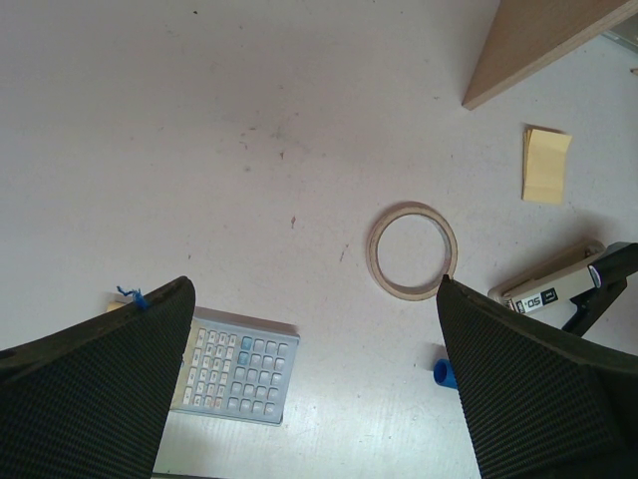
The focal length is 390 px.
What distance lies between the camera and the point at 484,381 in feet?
0.356

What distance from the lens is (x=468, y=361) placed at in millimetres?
120

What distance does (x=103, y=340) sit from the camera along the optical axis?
8.7cm

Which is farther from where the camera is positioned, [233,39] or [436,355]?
[436,355]

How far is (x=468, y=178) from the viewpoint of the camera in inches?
15.94

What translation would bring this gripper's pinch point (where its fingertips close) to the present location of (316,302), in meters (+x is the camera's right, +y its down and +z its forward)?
(-0.001, 0.041, 0.216)

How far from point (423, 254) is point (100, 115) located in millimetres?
320

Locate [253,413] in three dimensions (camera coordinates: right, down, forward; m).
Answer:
(-0.057, 0.152, 0.340)

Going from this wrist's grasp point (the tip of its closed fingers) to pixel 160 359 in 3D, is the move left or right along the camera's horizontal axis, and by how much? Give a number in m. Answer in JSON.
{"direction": "left", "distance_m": 0.046}

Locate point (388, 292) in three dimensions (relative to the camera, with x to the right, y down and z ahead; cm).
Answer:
(6.7, 5.2, 38.0)

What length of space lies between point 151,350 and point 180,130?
0.906 feet

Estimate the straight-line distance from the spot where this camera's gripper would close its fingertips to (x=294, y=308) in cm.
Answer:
21.7

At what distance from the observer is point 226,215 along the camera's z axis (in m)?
0.350

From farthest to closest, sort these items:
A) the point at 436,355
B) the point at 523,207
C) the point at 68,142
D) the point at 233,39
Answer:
1. the point at 523,207
2. the point at 436,355
3. the point at 233,39
4. the point at 68,142

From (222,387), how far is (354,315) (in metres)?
0.134

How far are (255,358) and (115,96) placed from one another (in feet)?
0.843

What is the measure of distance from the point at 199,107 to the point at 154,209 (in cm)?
9.9

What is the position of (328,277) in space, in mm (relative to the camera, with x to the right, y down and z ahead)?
(9, 36, 369)

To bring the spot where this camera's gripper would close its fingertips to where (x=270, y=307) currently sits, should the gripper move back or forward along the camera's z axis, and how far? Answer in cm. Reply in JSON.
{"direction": "forward", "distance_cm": 20.6}

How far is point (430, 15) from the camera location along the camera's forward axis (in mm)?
403

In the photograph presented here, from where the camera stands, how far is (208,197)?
0.348m

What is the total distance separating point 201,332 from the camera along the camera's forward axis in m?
0.331

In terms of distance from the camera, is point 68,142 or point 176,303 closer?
point 176,303

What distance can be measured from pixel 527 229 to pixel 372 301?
19.2 cm

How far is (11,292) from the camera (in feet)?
1.020

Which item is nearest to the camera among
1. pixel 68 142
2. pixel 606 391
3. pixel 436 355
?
pixel 606 391

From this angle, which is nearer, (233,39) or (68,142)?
(68,142)
